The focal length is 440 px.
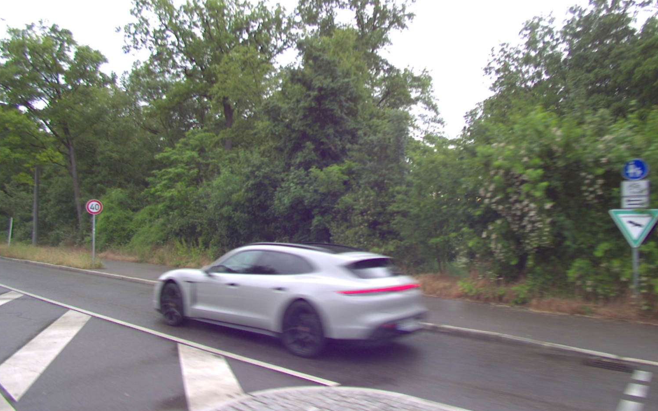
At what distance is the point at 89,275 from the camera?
16.2 meters

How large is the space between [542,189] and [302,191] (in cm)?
956

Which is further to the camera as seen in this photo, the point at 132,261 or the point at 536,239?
the point at 132,261

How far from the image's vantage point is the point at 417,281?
503cm

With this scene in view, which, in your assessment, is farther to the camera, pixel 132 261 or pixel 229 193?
pixel 132 261

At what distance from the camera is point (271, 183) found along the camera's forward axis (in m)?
18.0

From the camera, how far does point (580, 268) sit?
30.5 ft

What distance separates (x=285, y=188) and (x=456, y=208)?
734 cm

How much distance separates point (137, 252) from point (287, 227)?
1232 cm

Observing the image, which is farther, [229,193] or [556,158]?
[229,193]

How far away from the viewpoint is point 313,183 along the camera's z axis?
17115 mm

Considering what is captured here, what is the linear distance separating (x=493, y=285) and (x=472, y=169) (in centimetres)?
281

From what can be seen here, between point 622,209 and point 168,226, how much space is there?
2192cm

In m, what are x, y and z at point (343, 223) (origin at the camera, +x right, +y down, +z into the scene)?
(0.55, 0.67, 16.42)

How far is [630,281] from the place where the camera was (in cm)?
882

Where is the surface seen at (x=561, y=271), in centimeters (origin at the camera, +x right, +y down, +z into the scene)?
(528, 146, 981)

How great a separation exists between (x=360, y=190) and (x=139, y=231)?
66.8 feet

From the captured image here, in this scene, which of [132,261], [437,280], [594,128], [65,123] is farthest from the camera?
[65,123]

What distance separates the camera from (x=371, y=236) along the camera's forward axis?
1553 cm

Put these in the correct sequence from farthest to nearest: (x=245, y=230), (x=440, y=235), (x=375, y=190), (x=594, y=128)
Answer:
(x=245, y=230), (x=375, y=190), (x=440, y=235), (x=594, y=128)

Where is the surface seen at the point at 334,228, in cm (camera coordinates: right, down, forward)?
(21, 81, 1575)

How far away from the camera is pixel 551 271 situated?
9851mm

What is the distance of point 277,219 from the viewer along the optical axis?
19003 millimetres
